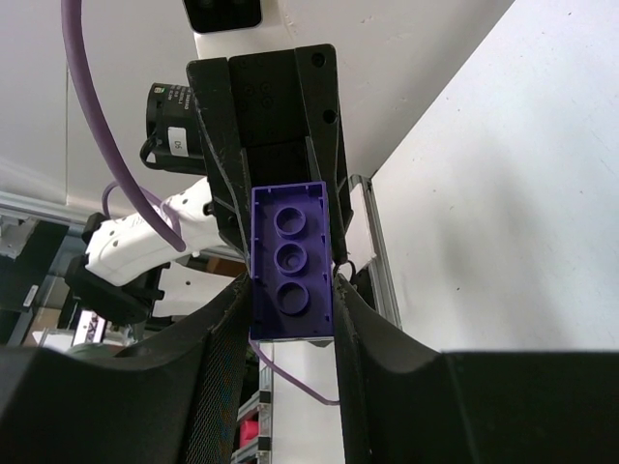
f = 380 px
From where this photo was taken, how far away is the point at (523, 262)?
40.3 cm
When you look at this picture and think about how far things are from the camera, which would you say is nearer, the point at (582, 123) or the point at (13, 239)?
the point at (582, 123)
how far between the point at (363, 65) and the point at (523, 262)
41.3 cm
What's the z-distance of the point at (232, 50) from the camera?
22.2 cm
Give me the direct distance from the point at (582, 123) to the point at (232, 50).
35.7 cm
